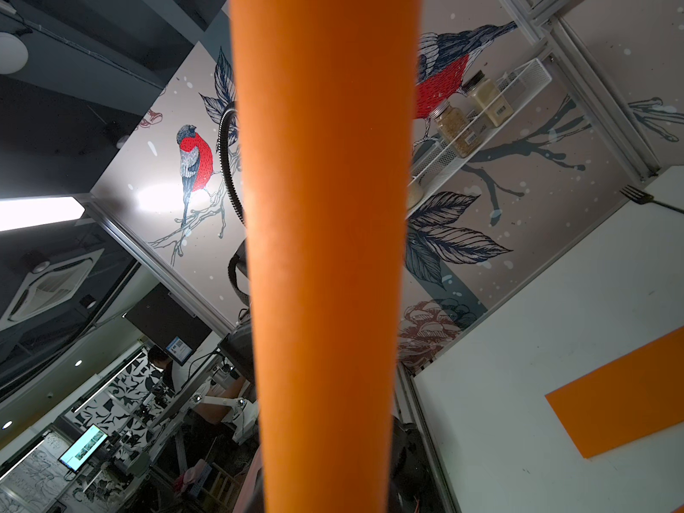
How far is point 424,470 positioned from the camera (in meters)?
0.537

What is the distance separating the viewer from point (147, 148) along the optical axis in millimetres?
715

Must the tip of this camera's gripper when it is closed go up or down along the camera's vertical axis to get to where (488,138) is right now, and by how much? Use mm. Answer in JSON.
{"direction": "up", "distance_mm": 276}

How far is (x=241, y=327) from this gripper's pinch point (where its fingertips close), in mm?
441

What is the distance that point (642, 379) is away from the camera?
43.6cm

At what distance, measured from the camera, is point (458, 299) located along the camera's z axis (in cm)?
82.3

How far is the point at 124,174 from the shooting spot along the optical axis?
72.9cm

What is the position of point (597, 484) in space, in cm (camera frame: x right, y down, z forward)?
(31.8, 26.7, 39.2)

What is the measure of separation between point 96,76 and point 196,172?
7.725 ft

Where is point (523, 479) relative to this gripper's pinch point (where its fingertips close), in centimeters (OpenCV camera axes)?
(27.1, 25.6, 35.4)

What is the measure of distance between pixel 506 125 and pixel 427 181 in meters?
0.245

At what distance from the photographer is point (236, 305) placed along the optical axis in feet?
2.677

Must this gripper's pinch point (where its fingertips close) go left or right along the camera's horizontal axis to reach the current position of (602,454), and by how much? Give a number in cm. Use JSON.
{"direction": "right", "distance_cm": 34.6}

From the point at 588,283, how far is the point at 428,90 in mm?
506

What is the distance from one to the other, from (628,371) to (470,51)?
645 mm

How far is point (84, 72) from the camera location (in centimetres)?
200.5

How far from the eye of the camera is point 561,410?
1.574ft

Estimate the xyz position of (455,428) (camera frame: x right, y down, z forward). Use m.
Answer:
(0.220, 0.313, 0.588)

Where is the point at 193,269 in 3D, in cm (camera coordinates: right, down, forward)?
(-42.6, 3.3, 79.1)

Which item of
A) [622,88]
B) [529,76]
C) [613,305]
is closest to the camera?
[613,305]

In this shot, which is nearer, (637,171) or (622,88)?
(622,88)

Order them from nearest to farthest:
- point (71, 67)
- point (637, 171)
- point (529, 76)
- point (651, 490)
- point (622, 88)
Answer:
point (651, 490) < point (529, 76) < point (622, 88) < point (637, 171) < point (71, 67)

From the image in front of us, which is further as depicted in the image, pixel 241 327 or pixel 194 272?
pixel 194 272

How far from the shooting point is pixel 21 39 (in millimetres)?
1544

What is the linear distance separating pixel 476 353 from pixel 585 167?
1.628 ft

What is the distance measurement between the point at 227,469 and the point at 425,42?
81.6cm

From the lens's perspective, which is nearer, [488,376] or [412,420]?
[488,376]
